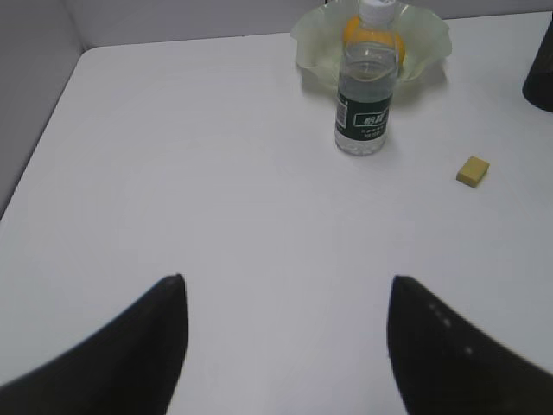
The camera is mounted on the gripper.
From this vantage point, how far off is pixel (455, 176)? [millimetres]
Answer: 465 millimetres.
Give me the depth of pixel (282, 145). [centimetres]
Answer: 51.4 centimetres.
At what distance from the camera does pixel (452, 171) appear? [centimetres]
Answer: 46.9 centimetres.
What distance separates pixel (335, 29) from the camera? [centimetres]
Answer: 63.0 centimetres.
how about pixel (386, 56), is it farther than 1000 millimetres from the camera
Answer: No.
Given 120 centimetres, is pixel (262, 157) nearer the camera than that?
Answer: Yes.
